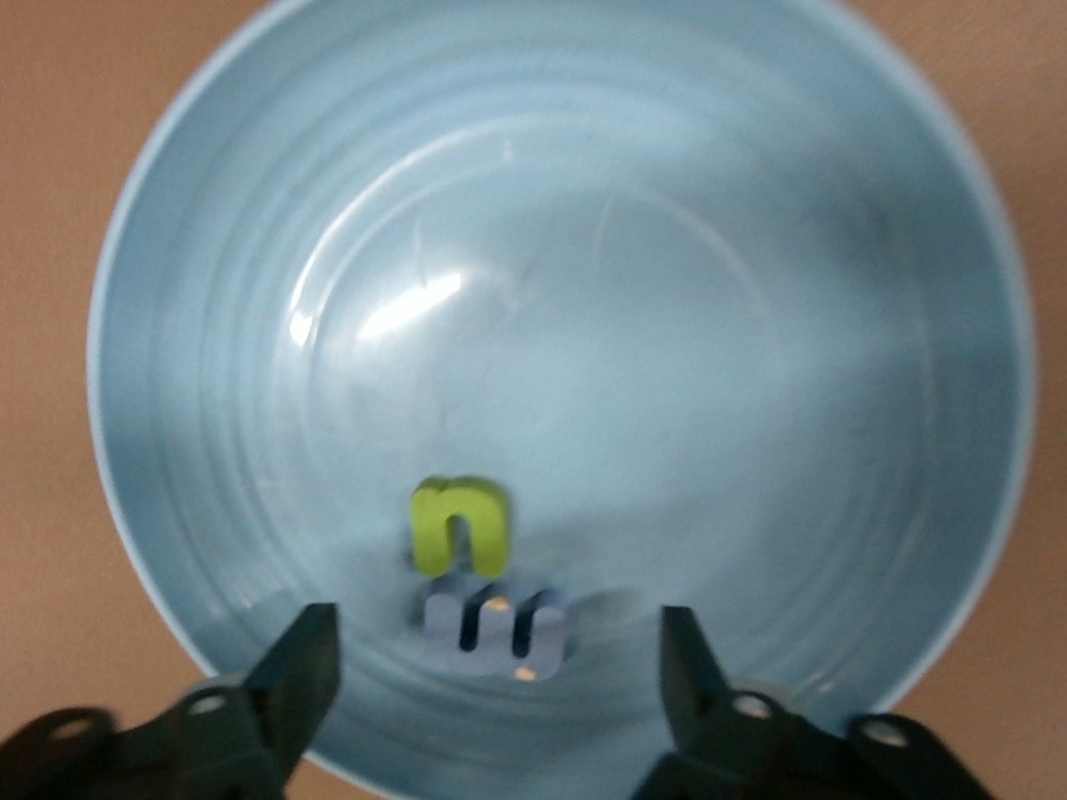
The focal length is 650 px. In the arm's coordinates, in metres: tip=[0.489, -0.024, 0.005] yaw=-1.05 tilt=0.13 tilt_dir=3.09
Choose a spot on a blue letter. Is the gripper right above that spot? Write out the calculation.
Blue letter: pixel (494, 624)
Spot straight below the gripper: (498, 649)
Error right in the picture ≈ -0.001 m
Error up in the picture ≈ 0.008 m
Picture right, in the arm's axes = (cos(yaw), sin(yaw)) = (cos(-1.05), sin(-1.05)) = (0.498, -0.867)
Picture up, in the arm's axes = (-sin(yaw), cos(yaw)) = (0.867, 0.498)
Move = error right · picture right + error up · picture up = -0.001 · (0.498, -0.867) + 0.008 · (0.867, 0.498) = (0.006, 0.005) m
Target = tip + move = (0.489, -0.024) + (0.006, 0.005) = (0.495, -0.019) m
Length of the move = √(0.006² + 0.005²) = 0.008 m
Lined up (within 0.02 m)? 0.008 < 0.02, so yes
